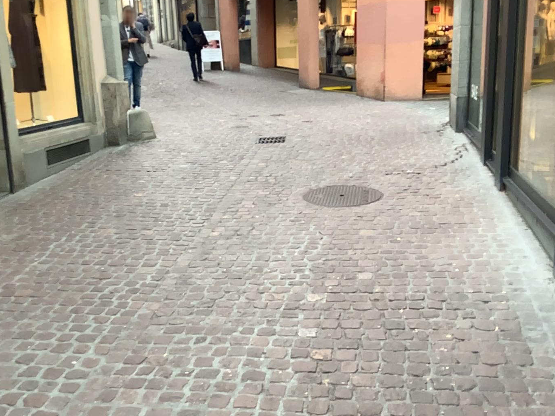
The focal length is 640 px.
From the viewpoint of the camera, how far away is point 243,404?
2.68 m

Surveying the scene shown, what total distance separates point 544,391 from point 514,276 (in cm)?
118

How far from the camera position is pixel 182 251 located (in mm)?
4512

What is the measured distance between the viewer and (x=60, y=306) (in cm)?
369

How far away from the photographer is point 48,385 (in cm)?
287

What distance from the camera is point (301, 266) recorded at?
413 centimetres

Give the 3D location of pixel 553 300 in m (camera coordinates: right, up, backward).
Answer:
(1.45, -0.49, -3.43)

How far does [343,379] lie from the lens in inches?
111

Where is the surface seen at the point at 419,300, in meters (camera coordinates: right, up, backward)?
(0.77, -0.50, -3.53)

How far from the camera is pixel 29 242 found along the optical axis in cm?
482

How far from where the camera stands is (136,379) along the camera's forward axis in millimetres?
2904

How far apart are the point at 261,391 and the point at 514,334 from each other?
126 centimetres

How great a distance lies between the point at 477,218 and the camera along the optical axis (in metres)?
4.78

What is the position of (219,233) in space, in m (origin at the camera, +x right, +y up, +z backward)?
(-0.44, -0.19, -4.86)

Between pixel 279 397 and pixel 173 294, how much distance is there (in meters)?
1.30
